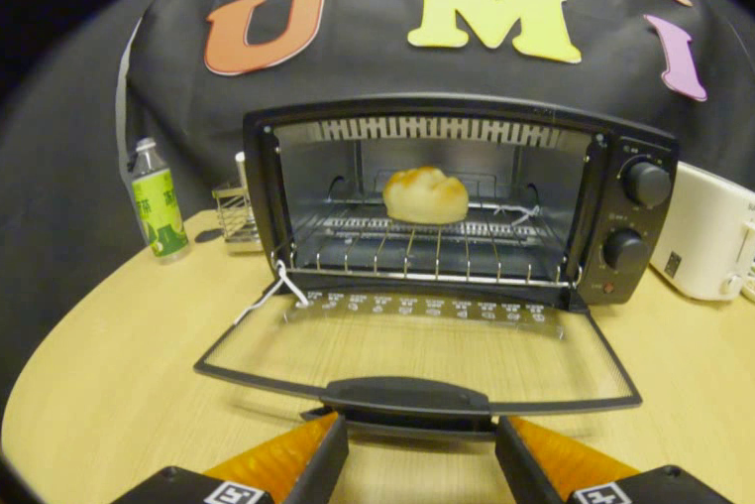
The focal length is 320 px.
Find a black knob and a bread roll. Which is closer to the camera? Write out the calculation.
Black knob: pixel (648, 183), depth ≈ 17.6 cm
Bread roll: pixel (423, 194), depth ≈ 23.9 cm
Comparison: 17.6 < 23.9
Closer: black knob
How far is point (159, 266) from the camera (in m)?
0.353
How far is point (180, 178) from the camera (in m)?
0.522
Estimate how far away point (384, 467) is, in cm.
15.3
